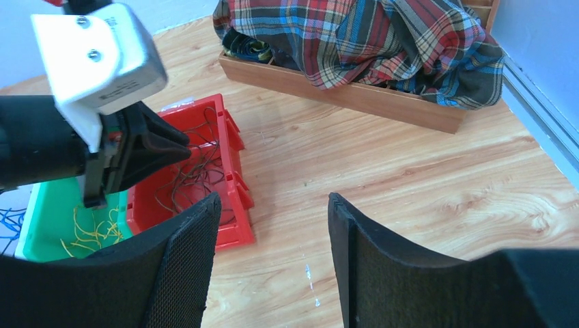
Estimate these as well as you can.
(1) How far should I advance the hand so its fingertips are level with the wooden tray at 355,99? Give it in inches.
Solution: 9.1 inches
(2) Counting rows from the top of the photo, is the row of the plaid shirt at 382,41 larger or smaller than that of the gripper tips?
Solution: smaller
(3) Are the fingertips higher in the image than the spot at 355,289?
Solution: yes
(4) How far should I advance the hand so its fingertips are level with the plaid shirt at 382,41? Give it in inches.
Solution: 8.6 inches
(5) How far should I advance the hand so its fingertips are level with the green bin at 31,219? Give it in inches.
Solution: 3.3 inches
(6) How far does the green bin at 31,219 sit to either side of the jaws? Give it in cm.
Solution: 28.6 centimetres to the left
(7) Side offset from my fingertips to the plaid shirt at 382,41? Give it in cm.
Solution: 10.8 centimetres to the right
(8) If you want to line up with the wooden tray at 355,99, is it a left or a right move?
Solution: right
